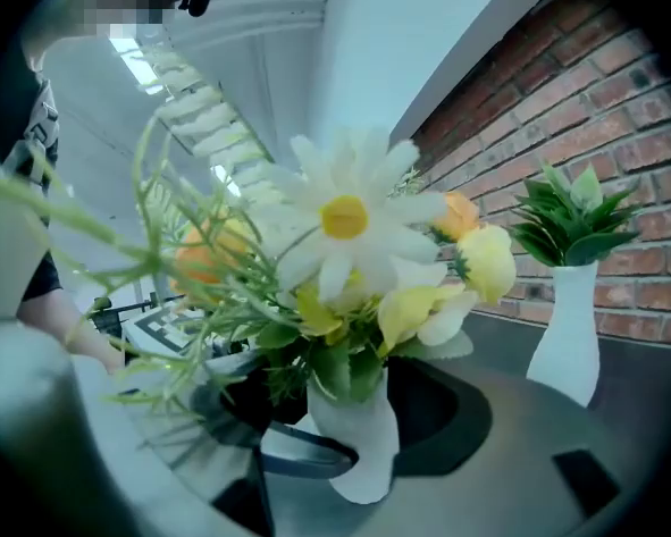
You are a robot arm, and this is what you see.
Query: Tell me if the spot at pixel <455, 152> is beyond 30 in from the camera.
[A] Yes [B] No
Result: [B]
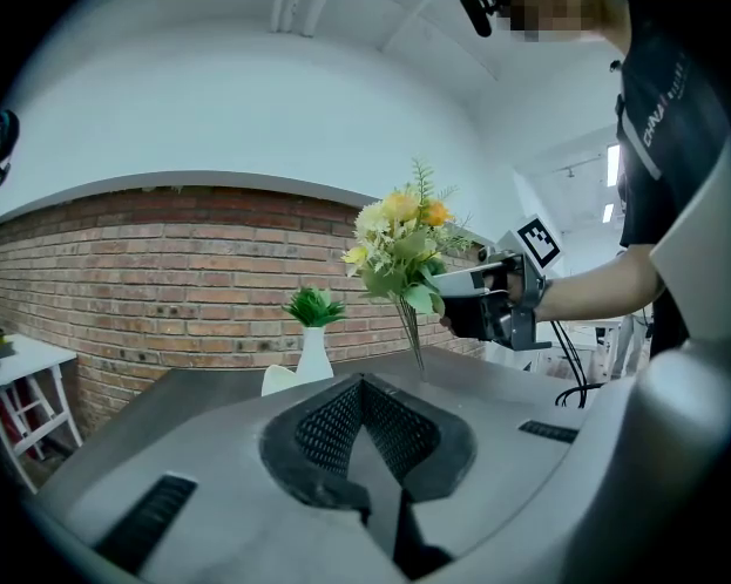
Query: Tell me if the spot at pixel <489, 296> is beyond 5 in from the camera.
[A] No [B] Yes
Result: [B]
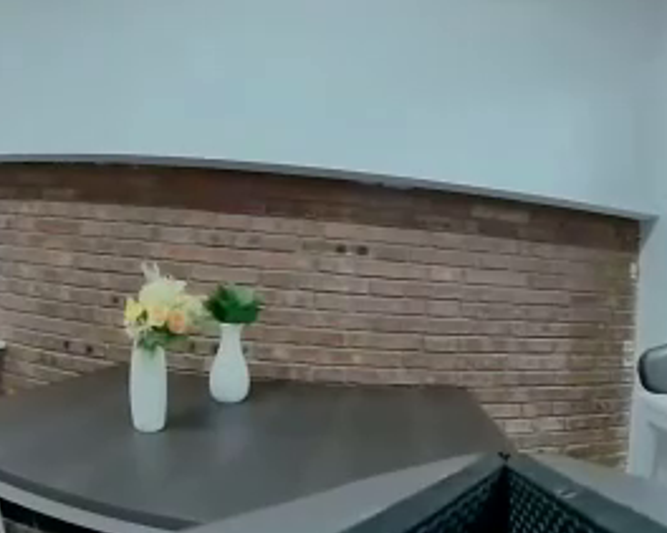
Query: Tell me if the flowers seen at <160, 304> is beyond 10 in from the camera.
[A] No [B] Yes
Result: [B]
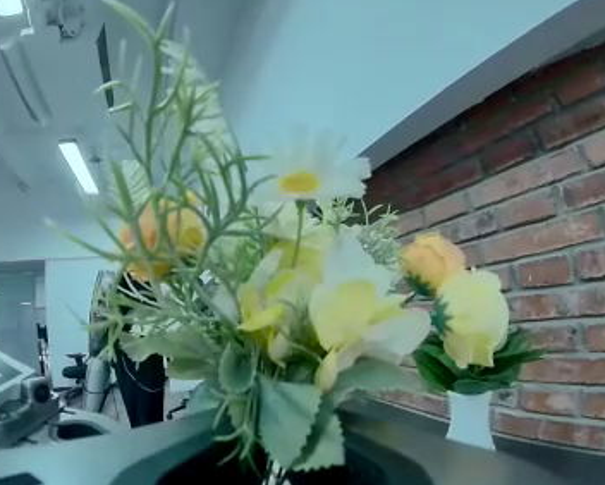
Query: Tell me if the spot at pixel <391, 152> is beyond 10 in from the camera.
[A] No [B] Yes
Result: [B]
